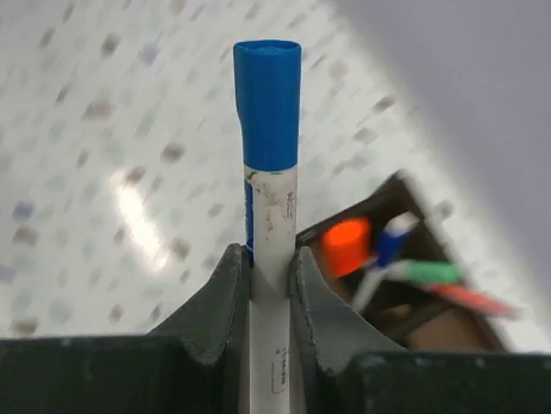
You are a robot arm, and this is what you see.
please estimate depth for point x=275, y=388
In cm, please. 15.3 cm
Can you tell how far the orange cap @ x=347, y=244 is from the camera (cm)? 28.2 cm
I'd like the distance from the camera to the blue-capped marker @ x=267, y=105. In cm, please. 11.0 cm
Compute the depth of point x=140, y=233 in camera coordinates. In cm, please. 39.7 cm
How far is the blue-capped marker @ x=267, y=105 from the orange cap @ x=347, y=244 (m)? 0.184 m
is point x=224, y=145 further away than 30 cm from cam Yes
